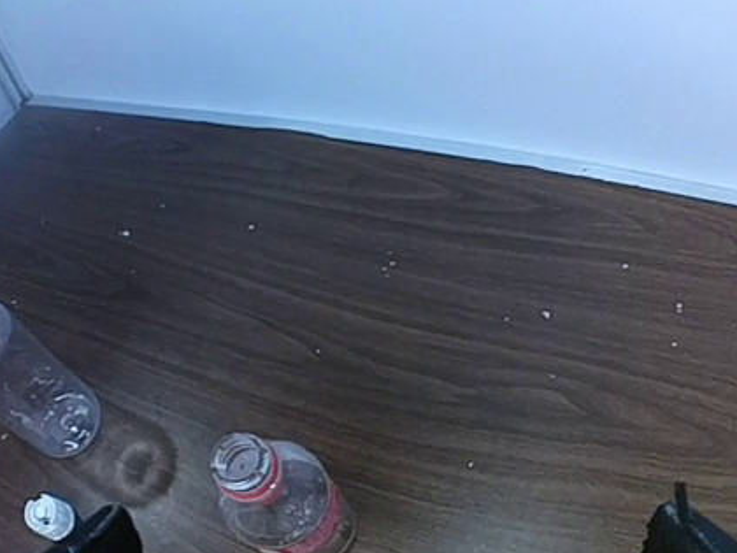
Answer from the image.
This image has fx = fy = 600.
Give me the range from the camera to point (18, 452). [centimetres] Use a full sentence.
Point (18, 452) has a depth from the camera of 43.8 cm.
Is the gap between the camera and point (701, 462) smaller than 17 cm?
no
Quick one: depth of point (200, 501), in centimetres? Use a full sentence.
Along the camera's viewing axis, point (200, 501) is 40.3 cm out.
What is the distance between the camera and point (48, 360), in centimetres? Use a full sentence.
Measured from the camera, point (48, 360) is 38.7 cm away.
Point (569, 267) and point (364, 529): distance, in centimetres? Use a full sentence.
The estimated distance from point (364, 529) to point (569, 267) is 26.5 cm.
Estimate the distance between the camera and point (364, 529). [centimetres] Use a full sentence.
The image puts point (364, 529) at a depth of 37.8 cm.
